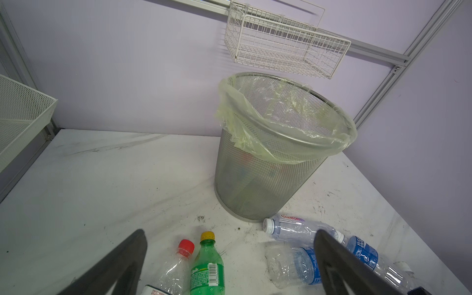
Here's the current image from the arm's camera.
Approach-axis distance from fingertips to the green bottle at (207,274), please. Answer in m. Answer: 0.101
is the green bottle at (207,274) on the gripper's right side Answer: no
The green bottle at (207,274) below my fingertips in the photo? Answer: yes
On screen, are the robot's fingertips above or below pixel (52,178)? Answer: below
